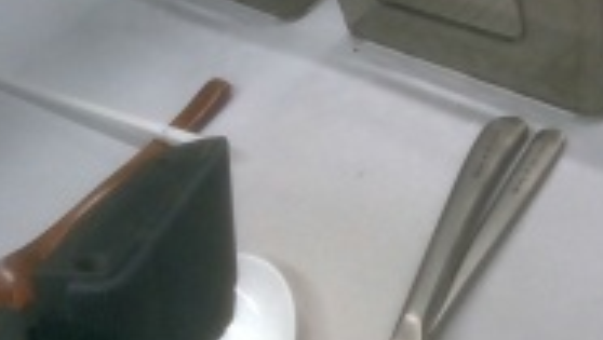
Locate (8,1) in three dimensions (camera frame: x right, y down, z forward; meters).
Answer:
(-0.199, -0.117, 0.512)

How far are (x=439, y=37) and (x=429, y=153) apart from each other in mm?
55

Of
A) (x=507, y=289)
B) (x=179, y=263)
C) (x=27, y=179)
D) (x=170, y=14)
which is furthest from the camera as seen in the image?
(x=170, y=14)

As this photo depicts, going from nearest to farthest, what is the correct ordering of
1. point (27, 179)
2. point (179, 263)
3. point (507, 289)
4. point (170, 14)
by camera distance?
point (179, 263), point (507, 289), point (27, 179), point (170, 14)

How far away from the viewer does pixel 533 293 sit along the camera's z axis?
23.4 centimetres

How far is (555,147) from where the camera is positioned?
10.56 inches

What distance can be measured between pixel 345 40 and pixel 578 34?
143 mm

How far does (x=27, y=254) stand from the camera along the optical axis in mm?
310

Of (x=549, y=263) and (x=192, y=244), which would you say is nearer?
(x=192, y=244)

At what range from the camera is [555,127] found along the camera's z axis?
0.28 metres

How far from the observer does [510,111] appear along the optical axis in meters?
0.29

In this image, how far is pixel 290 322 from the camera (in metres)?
0.25

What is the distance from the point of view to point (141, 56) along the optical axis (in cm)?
41.5

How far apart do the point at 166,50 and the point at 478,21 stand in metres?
0.19

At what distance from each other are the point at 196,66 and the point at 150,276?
328 millimetres

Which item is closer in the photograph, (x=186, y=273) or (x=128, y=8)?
(x=186, y=273)

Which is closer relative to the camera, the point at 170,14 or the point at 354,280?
the point at 354,280

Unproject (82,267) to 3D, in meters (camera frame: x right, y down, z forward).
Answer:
(-0.020, 0.009, 0.070)

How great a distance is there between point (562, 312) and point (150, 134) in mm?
219

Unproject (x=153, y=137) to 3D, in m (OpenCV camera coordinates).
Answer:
(-0.071, -0.017, 0.360)

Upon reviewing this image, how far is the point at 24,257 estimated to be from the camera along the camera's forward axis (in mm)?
310

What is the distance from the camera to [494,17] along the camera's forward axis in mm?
288

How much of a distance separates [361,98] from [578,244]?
12.9 cm
